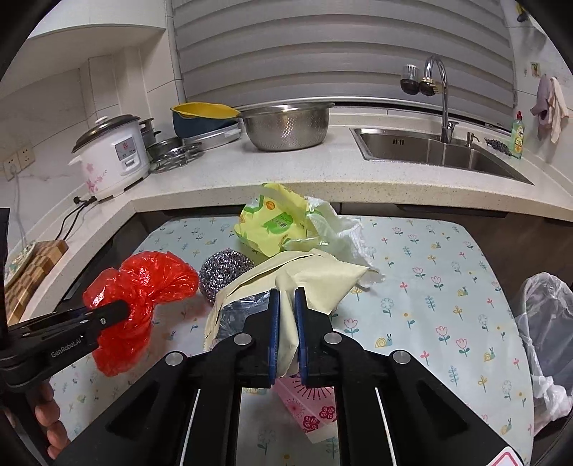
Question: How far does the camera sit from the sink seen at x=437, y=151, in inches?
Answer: approximately 26.2 inches

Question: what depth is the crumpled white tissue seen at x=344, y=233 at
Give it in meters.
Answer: approximately 0.257 meters

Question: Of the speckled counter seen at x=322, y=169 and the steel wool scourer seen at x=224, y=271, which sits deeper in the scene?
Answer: the speckled counter

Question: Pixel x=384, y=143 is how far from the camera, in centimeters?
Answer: approximately 72.3 centimeters

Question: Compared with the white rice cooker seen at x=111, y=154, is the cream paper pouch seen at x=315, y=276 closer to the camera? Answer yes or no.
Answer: yes

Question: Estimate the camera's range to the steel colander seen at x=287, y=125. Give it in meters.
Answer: approximately 0.486 meters

